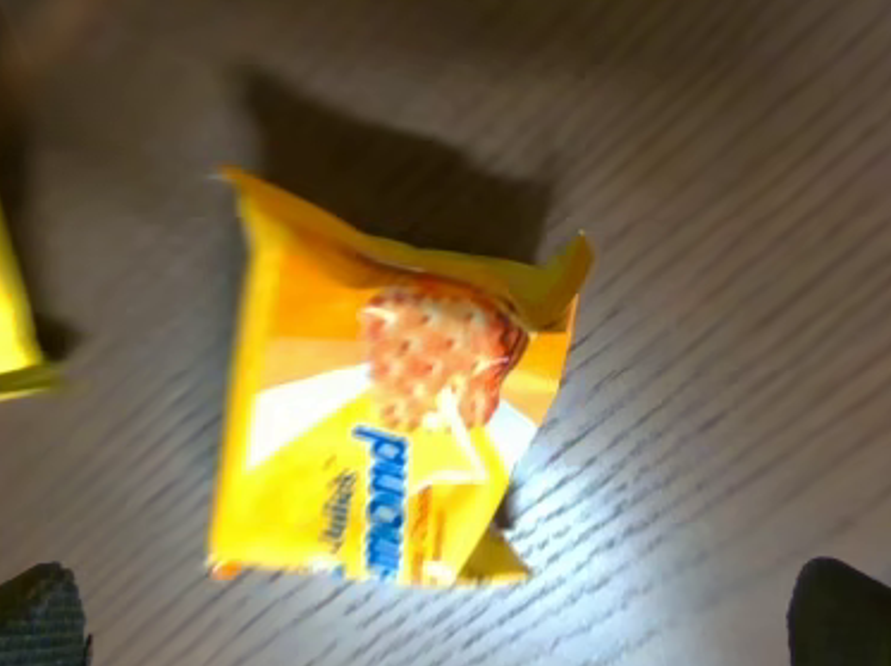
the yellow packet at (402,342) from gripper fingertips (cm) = 4.1
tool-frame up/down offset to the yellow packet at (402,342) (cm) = up 2.2
